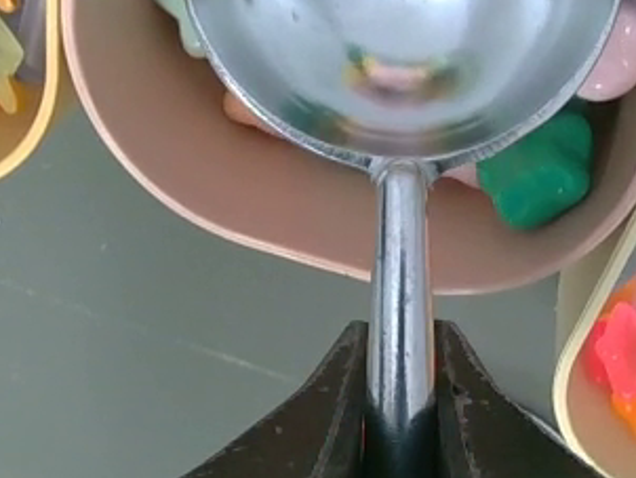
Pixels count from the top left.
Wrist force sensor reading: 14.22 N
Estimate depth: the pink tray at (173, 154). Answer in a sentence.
From the lens, the pink tray at (173, 154) is about 159 mm away.
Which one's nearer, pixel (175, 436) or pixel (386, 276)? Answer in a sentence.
Of pixel (175, 436) and pixel (386, 276), nearest the camera position is pixel (386, 276).
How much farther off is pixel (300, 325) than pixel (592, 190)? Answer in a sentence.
The additional distance from the camera to pixel (300, 325), beyond pixel (592, 190), is 75 mm.
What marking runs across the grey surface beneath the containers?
A faint, pale line
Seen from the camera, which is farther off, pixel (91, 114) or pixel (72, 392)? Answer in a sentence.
Of the two, pixel (91, 114) and pixel (72, 392), the farther is pixel (72, 392).
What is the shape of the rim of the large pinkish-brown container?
The rim is rounded, with smoothly curved ends.
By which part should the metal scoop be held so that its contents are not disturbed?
By its handle
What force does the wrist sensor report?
The wrist sensor reports a force of 14.22 N.
